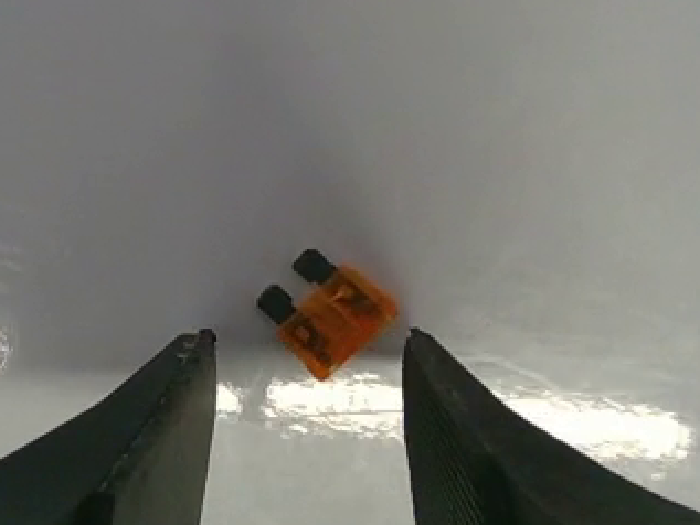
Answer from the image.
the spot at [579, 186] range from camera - 149 mm
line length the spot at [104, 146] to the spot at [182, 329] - 35 mm
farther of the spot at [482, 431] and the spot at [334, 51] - The spot at [334, 51]
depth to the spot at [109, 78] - 134 mm
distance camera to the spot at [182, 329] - 151 mm
